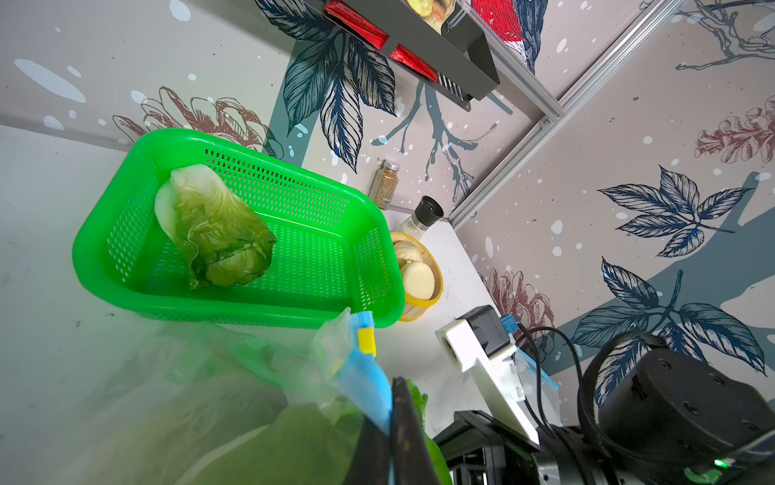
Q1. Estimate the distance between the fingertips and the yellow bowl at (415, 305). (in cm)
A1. Around 41.6 centimetres to the yellow bowl at (415, 305).

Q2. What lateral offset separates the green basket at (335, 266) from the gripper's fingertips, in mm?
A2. Approximately 96 millimetres to the left.

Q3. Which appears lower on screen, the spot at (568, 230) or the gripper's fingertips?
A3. In the photo, the gripper's fingertips appear lower than the spot at (568, 230).

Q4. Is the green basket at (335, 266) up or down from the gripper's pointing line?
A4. The gripper should go down.

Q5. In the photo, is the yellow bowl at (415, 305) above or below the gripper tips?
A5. In the photo, the yellow bowl at (415, 305) is above the gripper tips.

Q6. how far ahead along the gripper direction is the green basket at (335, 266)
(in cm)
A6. 37.8 centimetres more.

